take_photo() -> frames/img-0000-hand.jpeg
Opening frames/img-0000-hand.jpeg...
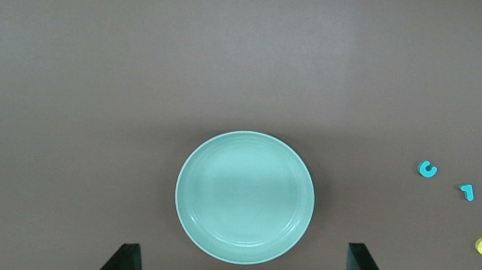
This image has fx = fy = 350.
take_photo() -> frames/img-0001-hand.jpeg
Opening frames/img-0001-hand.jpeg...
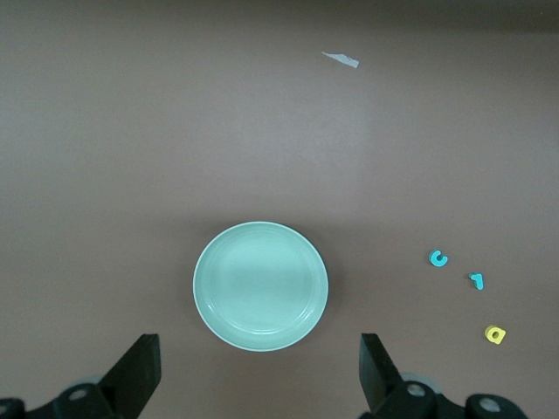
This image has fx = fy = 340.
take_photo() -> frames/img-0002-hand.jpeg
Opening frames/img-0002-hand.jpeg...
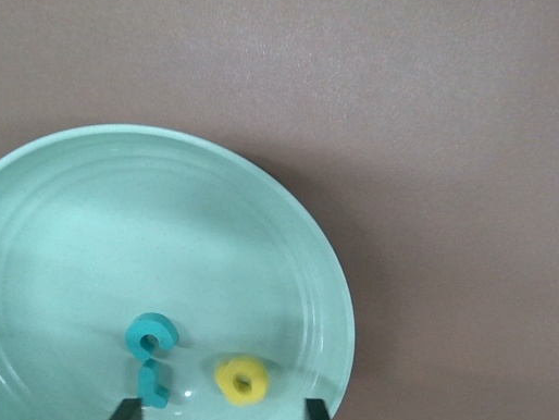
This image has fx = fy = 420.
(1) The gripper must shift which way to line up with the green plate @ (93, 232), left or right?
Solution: left
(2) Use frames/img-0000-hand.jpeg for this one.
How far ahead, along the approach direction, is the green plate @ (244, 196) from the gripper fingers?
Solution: about 348 mm
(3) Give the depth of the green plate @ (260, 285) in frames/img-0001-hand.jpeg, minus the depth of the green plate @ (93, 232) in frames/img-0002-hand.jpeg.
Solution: 314 mm
